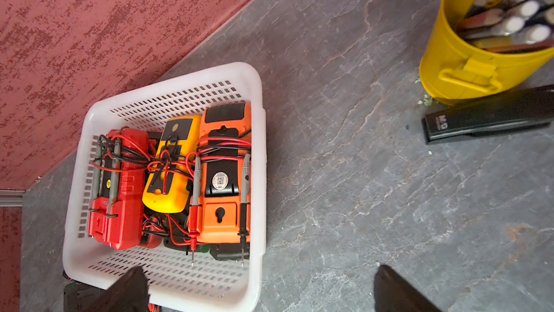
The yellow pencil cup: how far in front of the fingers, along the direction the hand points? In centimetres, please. ~14.9 centimeters
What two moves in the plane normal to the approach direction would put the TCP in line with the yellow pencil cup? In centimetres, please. 17.9 centimeters to the right and 5.1 centimeters up
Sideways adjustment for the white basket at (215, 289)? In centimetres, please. 4.9 centimeters to the left
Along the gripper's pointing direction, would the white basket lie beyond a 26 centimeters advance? No
